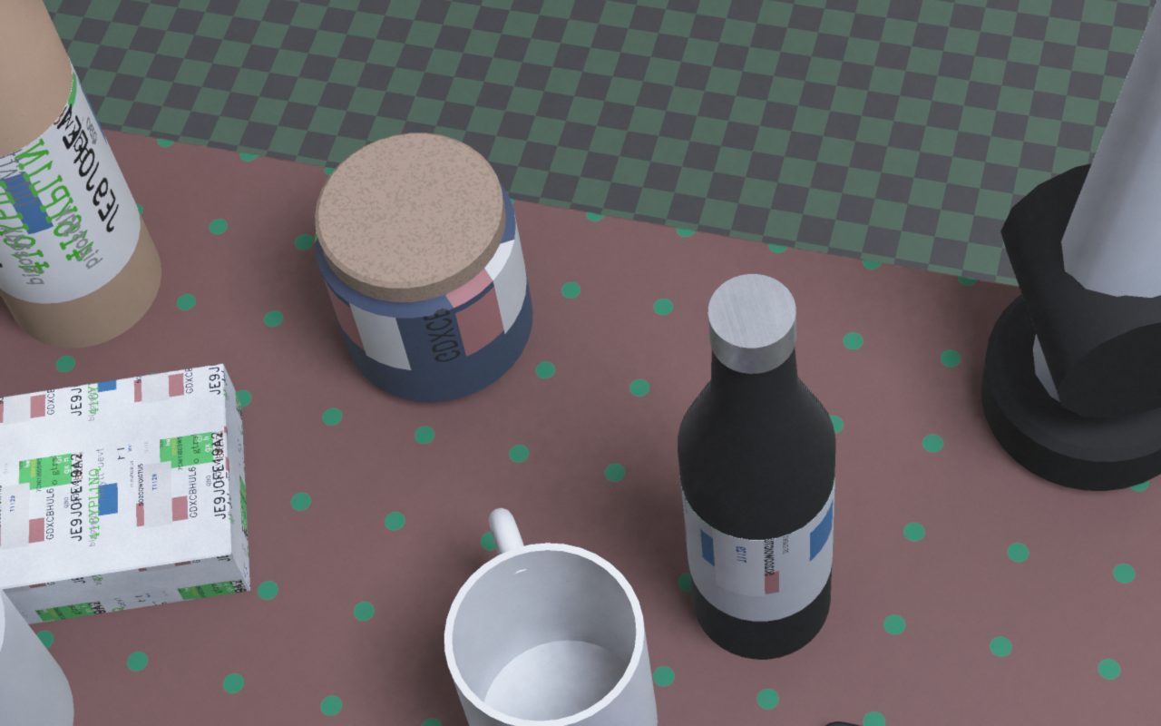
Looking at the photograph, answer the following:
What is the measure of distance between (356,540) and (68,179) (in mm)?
203

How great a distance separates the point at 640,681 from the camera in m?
0.828

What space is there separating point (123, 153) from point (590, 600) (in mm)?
374

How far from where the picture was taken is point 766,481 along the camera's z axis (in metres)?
0.781

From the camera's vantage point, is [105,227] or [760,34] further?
[760,34]

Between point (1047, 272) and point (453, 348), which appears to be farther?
point (453, 348)

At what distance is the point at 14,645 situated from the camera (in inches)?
33.53

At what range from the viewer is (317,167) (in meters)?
1.065

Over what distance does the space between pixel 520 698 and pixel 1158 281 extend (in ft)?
1.033

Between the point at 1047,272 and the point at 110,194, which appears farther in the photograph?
the point at 110,194

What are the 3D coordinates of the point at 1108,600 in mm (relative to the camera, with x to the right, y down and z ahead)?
(226, 101, 909)

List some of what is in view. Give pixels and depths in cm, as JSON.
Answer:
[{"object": "jar", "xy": [424, 267], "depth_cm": 90.9}]

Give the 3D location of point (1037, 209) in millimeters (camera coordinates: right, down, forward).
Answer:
(188, -63, 876)

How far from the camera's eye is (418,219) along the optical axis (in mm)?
922

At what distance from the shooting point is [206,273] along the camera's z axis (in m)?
1.038

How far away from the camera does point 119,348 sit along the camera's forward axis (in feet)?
3.345

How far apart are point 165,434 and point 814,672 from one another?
0.998 feet

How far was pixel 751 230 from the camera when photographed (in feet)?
5.794
